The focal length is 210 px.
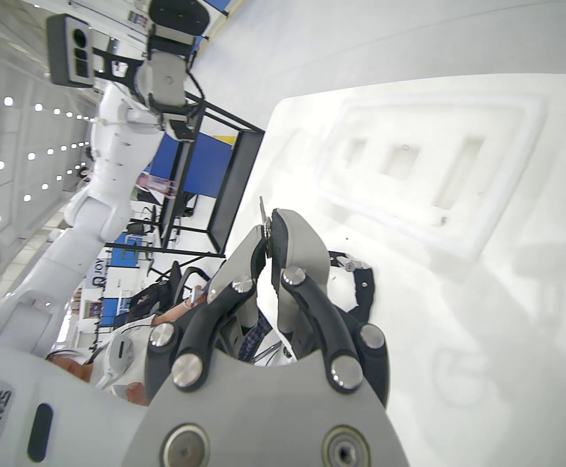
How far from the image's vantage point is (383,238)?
36.1 centimetres

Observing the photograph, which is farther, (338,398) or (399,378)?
(399,378)

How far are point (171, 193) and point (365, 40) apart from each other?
148.6 cm

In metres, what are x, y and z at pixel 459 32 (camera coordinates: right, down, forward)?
(0.828, -0.841, 0.803)

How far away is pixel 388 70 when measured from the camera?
107.8 cm

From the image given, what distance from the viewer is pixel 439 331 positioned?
0.901 ft

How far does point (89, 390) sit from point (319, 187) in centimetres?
52.6

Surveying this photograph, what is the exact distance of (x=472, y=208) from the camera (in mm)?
243

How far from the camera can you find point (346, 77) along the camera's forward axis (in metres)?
1.305

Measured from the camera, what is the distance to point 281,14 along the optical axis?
6.852 ft

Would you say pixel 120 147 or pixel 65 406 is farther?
pixel 120 147

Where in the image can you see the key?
(265, 218)

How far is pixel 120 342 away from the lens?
30.78 inches

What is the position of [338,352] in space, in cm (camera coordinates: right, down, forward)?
(1.9, 3.8, 6.1)

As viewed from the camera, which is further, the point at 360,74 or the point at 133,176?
the point at 360,74

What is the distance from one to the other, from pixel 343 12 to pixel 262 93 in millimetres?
969

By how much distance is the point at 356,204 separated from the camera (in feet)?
1.225

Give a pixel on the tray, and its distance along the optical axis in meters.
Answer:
[487,229], 0.227 meters

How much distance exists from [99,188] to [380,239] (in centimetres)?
57.6
